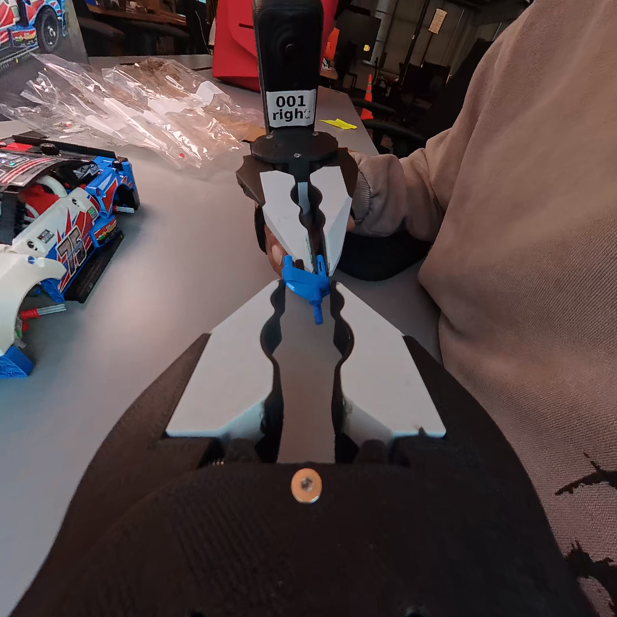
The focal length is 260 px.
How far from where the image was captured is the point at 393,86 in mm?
4451

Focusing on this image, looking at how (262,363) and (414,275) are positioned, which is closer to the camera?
(262,363)

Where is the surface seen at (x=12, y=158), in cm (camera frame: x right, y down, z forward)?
(-22.7, -11.5, 19.8)

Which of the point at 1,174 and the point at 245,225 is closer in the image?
the point at 1,174

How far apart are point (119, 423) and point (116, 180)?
29.3 cm

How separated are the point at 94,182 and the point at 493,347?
377 mm

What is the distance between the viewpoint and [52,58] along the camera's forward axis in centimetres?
35.6

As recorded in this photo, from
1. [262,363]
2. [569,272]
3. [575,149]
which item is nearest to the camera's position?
[262,363]

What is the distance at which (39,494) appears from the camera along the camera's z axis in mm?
126

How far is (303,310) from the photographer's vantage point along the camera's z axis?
250mm

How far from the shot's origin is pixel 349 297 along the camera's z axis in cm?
11.7

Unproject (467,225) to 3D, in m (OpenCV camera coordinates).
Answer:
(0.155, -0.081, 0.253)

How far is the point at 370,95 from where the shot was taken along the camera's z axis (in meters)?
4.463

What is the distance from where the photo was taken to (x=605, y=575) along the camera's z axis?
0.431ft

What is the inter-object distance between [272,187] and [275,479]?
0.604ft

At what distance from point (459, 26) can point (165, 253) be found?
23.366 ft

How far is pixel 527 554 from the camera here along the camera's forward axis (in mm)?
45
